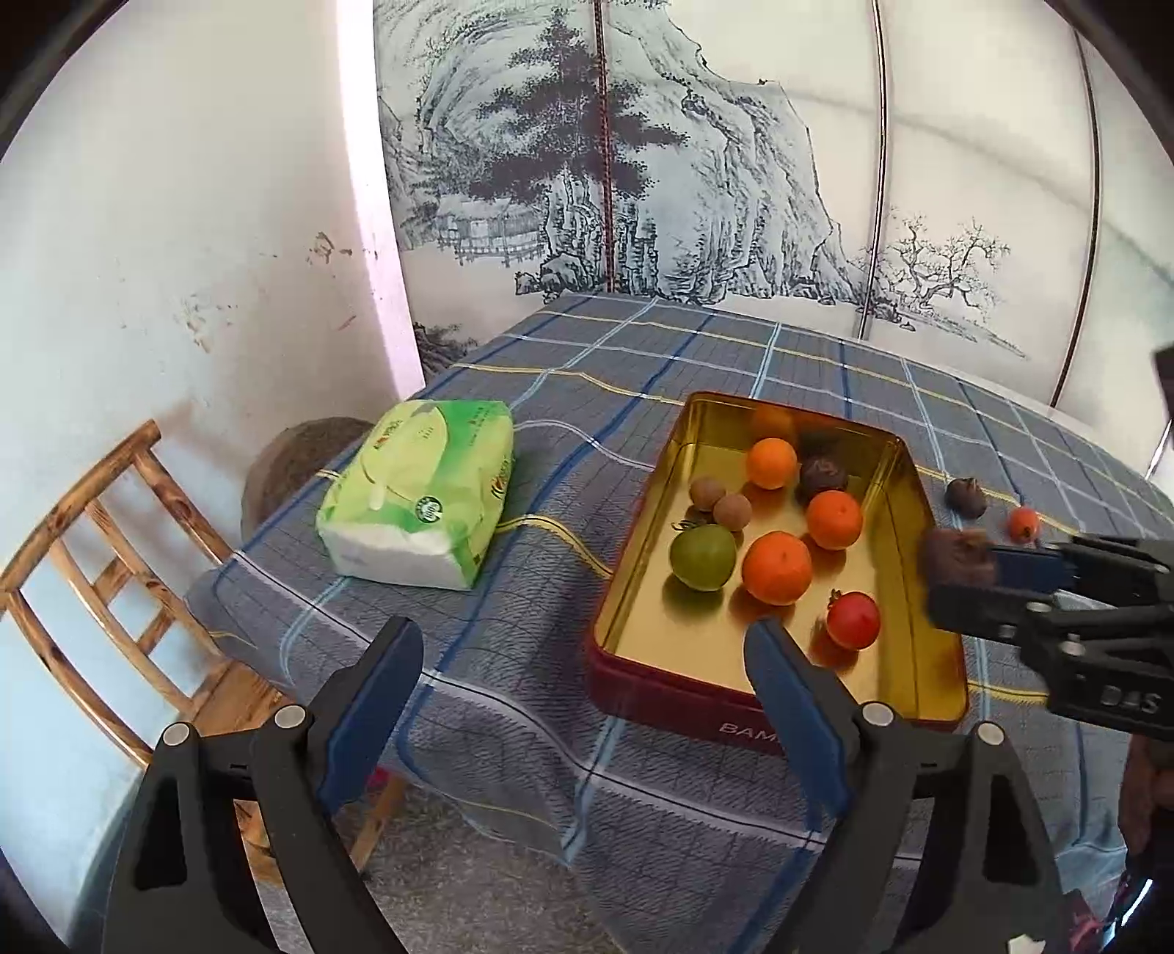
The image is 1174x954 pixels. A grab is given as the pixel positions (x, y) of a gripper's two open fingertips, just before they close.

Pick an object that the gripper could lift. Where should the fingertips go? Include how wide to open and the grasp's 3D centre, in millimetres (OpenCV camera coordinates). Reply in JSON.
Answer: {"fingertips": [[788, 516], [867, 553]], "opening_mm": 61, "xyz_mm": [160, 24, 266]}

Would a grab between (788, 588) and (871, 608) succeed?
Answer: No

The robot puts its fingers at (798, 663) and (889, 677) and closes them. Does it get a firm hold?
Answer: No

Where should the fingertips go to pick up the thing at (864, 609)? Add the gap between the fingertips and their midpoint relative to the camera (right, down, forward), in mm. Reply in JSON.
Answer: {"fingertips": [[801, 626], [886, 641]], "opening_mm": 55, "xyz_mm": [142, 74, 209]}

